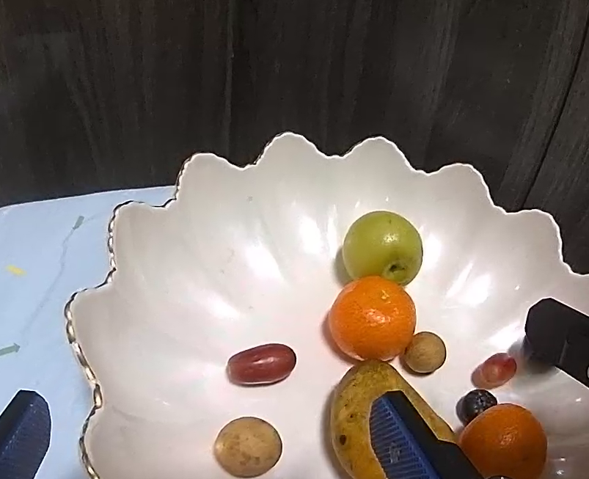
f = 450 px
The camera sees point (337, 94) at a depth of 48.3 cm.
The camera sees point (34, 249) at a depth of 26.4 cm.
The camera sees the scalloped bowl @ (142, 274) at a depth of 20.3 cm.
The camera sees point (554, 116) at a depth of 35.0 cm.
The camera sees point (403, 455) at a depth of 9.0 cm.
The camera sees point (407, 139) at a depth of 45.9 cm.
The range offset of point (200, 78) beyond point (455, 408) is 29.6 cm.
